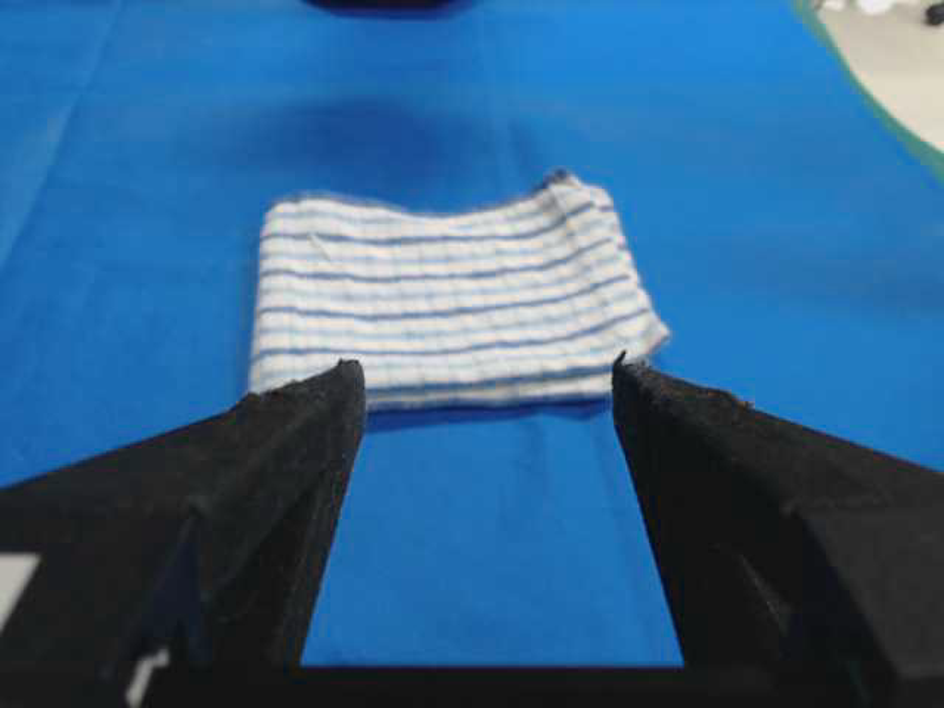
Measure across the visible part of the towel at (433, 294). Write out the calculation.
Physical size ≈ 18.2 cm
Endpoints: (257, 307), (640, 280)
Size in pixels = √((640 − 257)² + (307 − 280)²) = 384 px
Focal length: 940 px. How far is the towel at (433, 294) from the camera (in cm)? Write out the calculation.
Distance from the camera = focal length × physical size ÷ size in pixels = 940 × 18.2 ÷ 384 = 44.6 cm
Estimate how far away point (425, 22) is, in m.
0.697
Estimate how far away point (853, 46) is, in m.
0.685
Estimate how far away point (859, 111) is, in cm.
61.3
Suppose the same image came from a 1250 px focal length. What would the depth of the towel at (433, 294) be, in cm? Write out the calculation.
Distance from the camera = focal length × physical size ÷ size in pixels = 1250 × 18.2 ÷ 384 = 59.2 cm
